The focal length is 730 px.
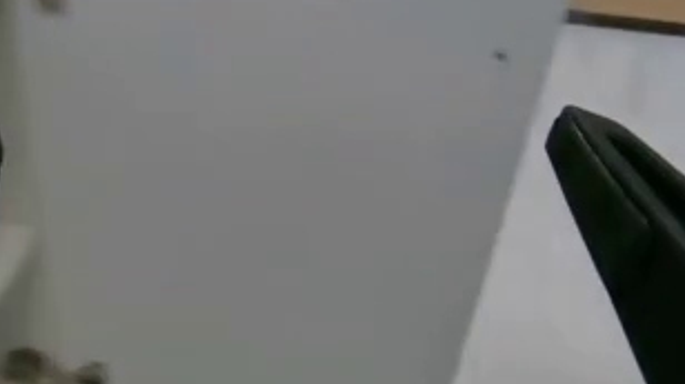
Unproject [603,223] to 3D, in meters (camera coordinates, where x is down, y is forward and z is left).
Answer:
(0.005, 0.123, -0.040)

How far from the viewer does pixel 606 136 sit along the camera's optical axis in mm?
126

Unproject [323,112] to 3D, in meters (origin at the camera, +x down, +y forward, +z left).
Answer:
(-0.056, 0.513, 0.016)

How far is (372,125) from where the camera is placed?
527 mm

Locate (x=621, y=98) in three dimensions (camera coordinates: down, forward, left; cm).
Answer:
(-19.3, 160.4, -55.9)

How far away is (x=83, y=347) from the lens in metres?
0.63

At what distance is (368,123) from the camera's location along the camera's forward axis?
0.53m

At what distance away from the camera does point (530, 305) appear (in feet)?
3.64

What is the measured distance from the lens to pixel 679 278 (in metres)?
0.11

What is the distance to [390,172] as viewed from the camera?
1.821 ft

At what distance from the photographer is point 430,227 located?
58.4 centimetres

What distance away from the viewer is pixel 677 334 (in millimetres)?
106

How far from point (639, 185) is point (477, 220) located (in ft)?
1.59
